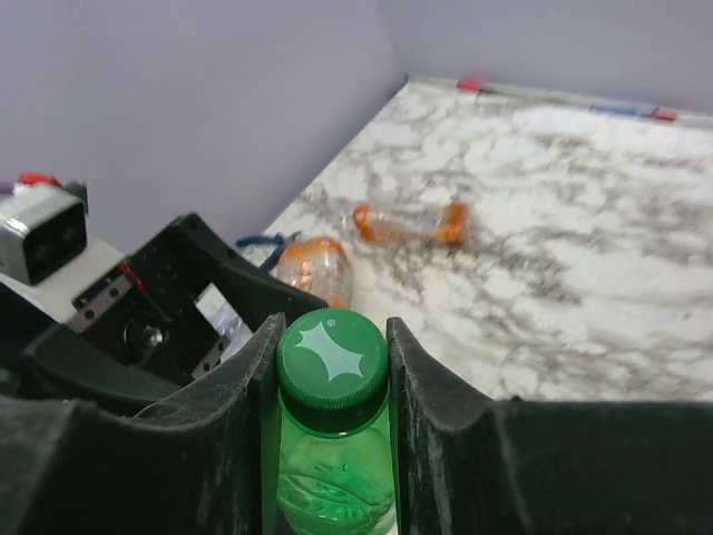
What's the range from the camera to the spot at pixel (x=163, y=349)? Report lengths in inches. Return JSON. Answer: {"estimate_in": 10.8}
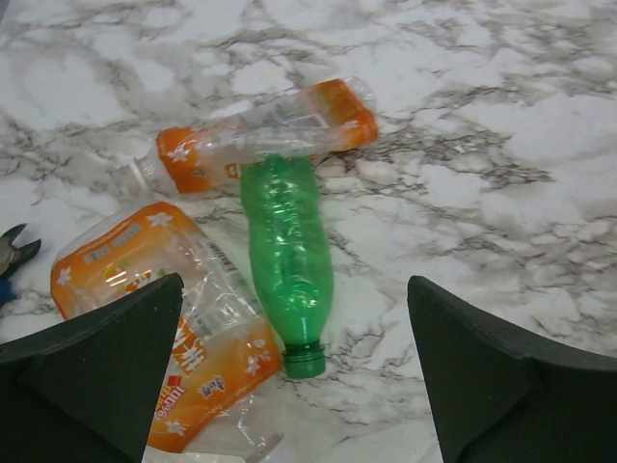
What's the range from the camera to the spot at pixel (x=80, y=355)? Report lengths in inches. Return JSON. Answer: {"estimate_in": 3.3}
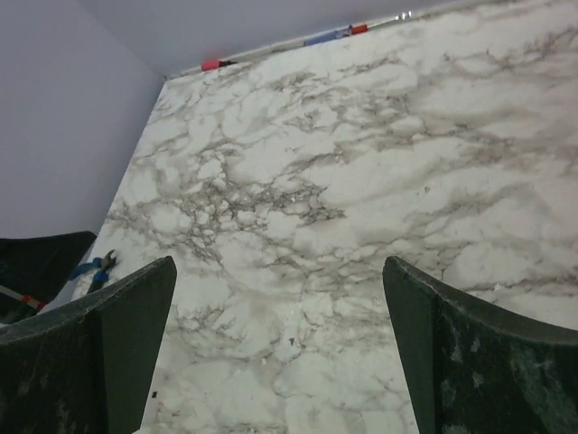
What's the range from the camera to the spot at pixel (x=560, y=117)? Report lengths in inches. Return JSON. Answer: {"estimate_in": 14.9}
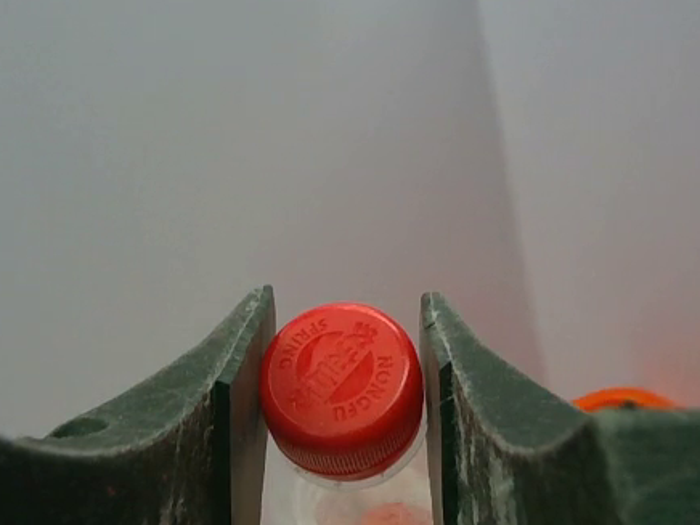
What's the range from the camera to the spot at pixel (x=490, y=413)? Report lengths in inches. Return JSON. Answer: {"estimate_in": 3.1}
